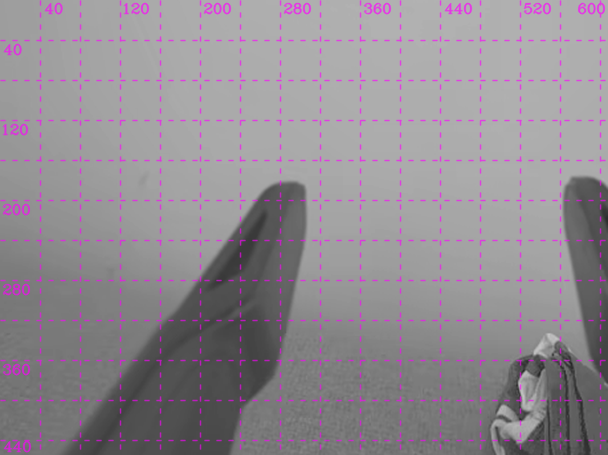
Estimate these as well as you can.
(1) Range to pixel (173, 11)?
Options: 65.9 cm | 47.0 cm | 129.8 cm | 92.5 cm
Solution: 47.0 cm
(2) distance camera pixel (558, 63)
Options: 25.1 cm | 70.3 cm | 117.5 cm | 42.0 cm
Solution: 42.0 cm
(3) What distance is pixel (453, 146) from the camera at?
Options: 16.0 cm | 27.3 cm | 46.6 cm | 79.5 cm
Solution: 46.6 cm
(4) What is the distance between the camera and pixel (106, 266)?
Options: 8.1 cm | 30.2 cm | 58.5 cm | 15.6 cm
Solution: 58.5 cm
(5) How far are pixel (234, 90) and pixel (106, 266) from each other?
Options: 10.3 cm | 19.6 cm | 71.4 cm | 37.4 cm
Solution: 19.6 cm
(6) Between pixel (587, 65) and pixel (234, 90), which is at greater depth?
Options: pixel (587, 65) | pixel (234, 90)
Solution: pixel (234, 90)
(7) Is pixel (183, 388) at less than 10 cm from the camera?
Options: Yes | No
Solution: Yes
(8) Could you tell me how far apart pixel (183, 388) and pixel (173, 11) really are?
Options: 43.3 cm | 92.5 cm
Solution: 43.3 cm
